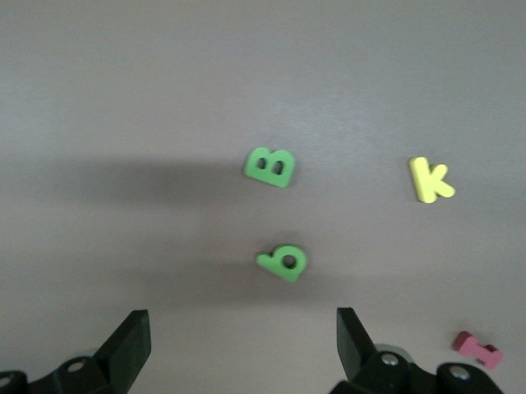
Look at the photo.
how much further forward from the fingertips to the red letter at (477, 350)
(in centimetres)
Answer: 6.4 cm
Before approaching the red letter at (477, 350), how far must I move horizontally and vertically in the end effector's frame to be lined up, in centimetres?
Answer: right 17.1 cm, then down 6.3 cm
